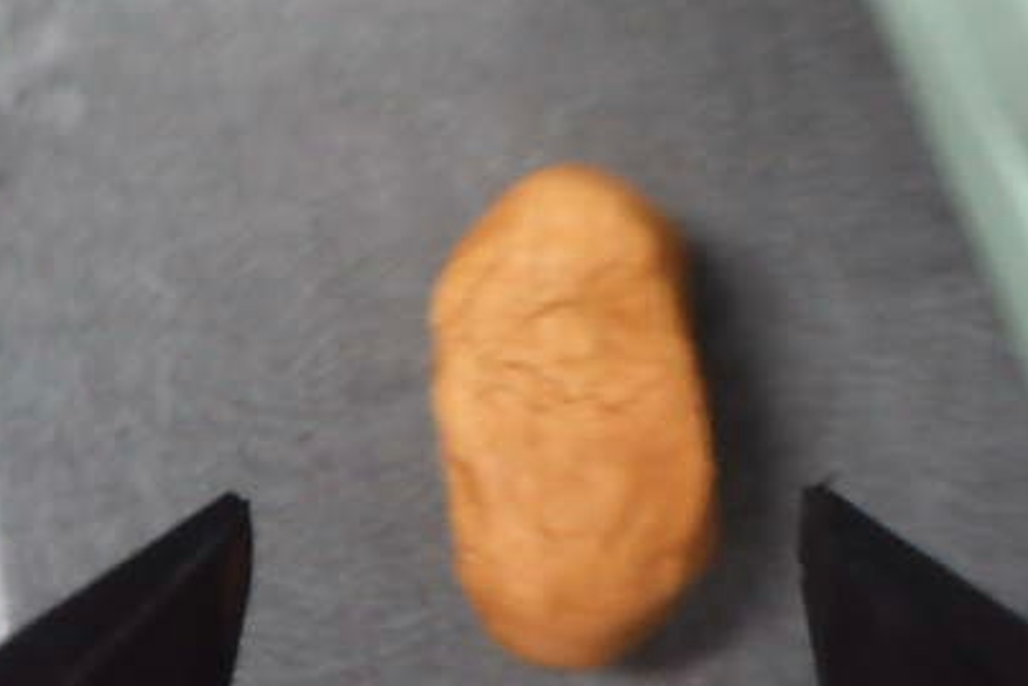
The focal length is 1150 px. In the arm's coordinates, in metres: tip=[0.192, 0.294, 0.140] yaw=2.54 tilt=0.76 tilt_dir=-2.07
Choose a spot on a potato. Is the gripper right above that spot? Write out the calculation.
Potato: at (572, 414)
Where the gripper would land: (562, 597)
Gap right in the picture ≈ 0.002 m
Gap up in the picture ≈ 0.031 m
Picture right, in the arm's axes = (cos(yaw), sin(yaw)) = (cos(2.54), sin(2.54)) = (-0.824, 0.566)
Picture up, in the arm's axes = (-sin(yaw), cos(yaw)) = (-0.566, -0.824)
Move = gap right · picture right + gap up · picture up = 0.002 · (-0.824, 0.566) + 0.031 · (-0.566, -0.824) = (-0.019, -0.024) m
New position = tip + move = (0.192, 0.294) + (-0.019, -0.024) = (0.173, 0.270) m
Distance to move = √((-0.019)² + (-0.024)²) = 0.031 m
Lined up (within 0.02 m)? 0.031 ≥ 0.02, so no
